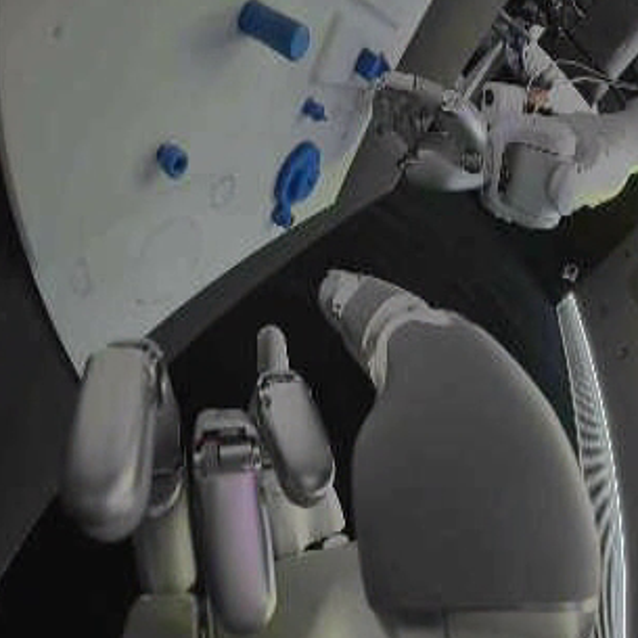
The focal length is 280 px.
Which is farther away in this picture, pixel (162, 298) or pixel (149, 260)?
Pixel (162, 298).
Identify the one closer to the camera: pixel (222, 164) or pixel (256, 164).
Pixel (222, 164).
From where this photo was taken, how far away is pixel (256, 195)? (in m)
Approx. 0.263 m.
Can you estimate how far pixel (222, 164) is from pixel (103, 337)? (in m)
Approx. 0.133 m.
Is the camera more than 0.4 m away from pixel (103, 337)? (Y/N)
N.
I want to know how far pixel (333, 149) is from the camera. (in m)
Approx. 0.341 m.
how far pixel (149, 260) from pixel (162, 298)
(in m)
Approx. 0.044 m.
